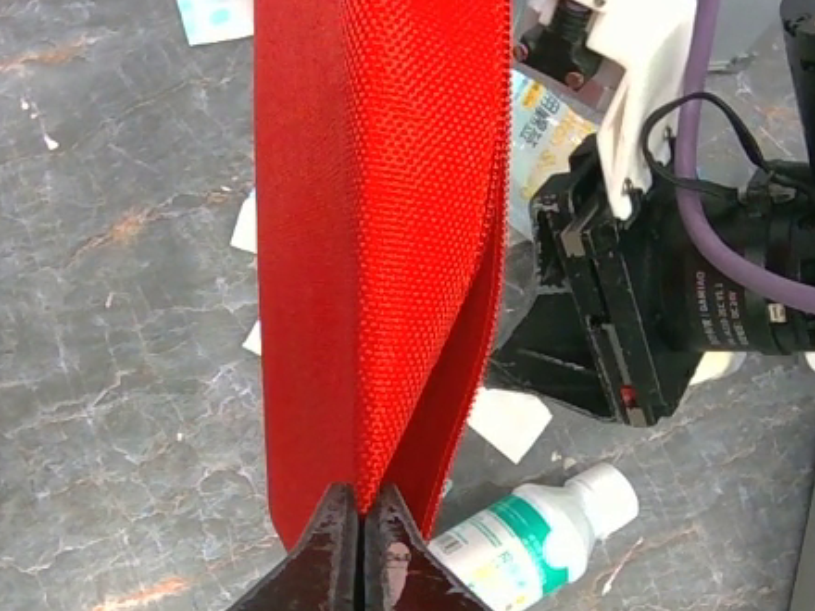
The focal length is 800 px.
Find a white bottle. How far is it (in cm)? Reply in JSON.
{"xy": [515, 552], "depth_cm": 32.3}
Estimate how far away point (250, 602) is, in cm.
9.1
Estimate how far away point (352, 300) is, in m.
0.131
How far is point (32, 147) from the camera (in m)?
0.381
